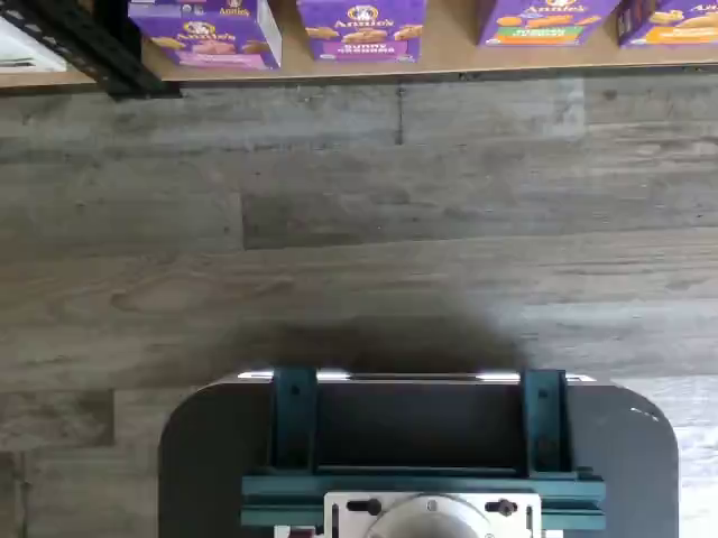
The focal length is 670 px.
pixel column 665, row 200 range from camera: 98 cm
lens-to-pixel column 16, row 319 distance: 100 cm
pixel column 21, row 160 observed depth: 100 cm
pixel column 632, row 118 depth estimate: 98 cm
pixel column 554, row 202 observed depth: 98 cm
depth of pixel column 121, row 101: 100 cm
